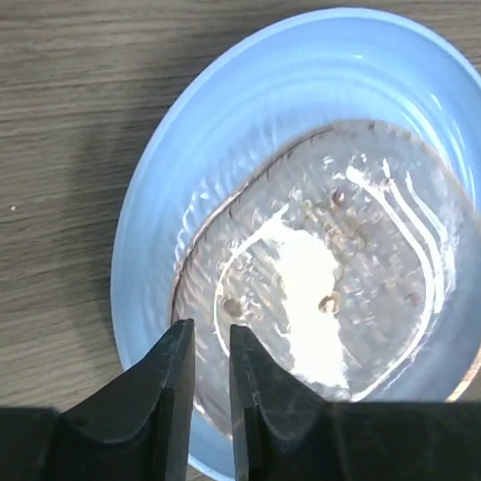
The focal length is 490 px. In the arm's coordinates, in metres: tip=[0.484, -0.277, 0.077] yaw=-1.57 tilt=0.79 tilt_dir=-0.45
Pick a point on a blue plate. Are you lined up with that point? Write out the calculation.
Blue plate: pixel (147, 224)
Going straight down, the gripper lands at: (171, 305)
Gap right in the picture ≈ -0.009 m
Gap up in the picture ≈ 0.030 m
Picture right, in the arm's axes = (cos(yaw), sin(yaw)) = (cos(-1.57), sin(-1.57)) = (0.001, -1.000)
Picture up, in the arm's axes = (-sin(yaw), cos(yaw)) = (1.000, 0.001)
Move = gap right · picture right + gap up · picture up = -0.009 · (0.001, -1.000) + 0.030 · (1.000, 0.001) = (0.030, 0.009) m
Target = tip + move = (0.484, -0.277) + (0.030, 0.009) = (0.514, -0.268) m
Distance to move = √(0.030² + 0.009²) = 0.031 m
Lined up (within 0.02 m)? 0.031 ≥ 0.02, so no
